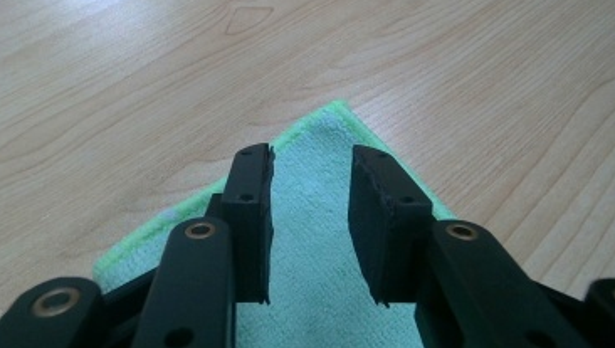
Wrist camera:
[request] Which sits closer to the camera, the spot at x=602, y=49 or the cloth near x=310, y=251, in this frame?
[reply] cloth near x=310, y=251
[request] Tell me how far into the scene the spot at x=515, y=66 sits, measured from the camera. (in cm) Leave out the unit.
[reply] 20.4
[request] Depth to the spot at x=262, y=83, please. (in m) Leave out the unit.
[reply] 0.177
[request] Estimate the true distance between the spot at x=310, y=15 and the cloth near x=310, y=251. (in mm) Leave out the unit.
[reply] 129
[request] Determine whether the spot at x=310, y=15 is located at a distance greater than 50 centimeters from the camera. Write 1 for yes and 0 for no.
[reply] 0
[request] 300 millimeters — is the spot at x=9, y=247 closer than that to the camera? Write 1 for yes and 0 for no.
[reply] 1
